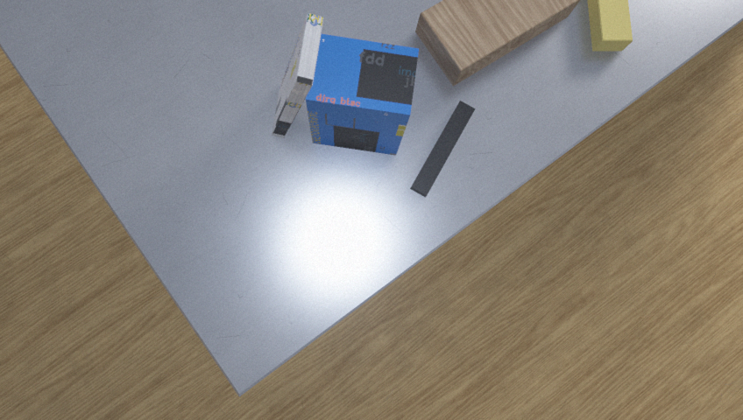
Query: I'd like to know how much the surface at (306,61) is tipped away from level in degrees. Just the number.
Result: 14
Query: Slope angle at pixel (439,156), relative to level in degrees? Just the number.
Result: 0
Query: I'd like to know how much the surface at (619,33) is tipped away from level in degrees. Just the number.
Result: 0
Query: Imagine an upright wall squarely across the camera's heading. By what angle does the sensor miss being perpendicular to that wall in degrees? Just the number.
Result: 11
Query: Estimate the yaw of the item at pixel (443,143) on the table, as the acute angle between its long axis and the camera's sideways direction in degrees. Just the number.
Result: 61
